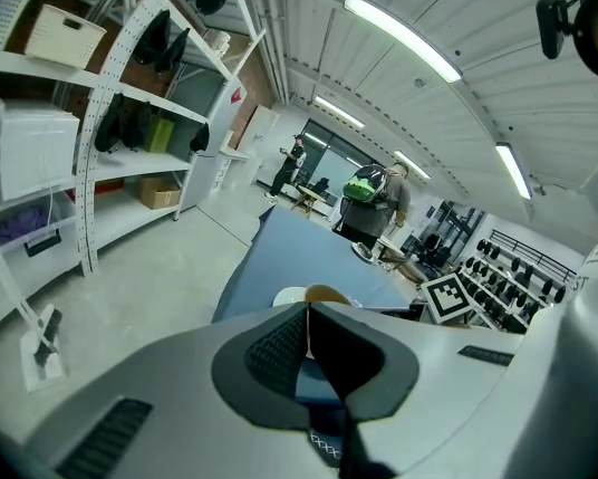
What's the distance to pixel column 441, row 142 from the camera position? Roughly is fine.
88in
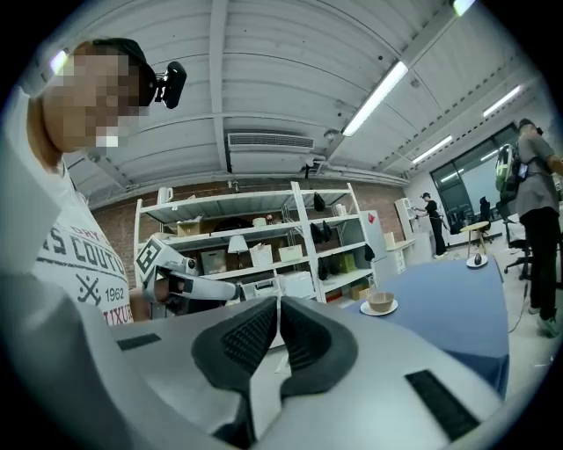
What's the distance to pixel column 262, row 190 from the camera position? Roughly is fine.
87in
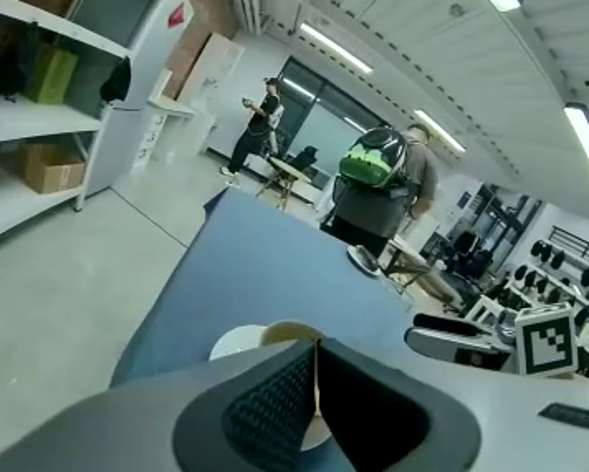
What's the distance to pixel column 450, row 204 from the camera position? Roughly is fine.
177in
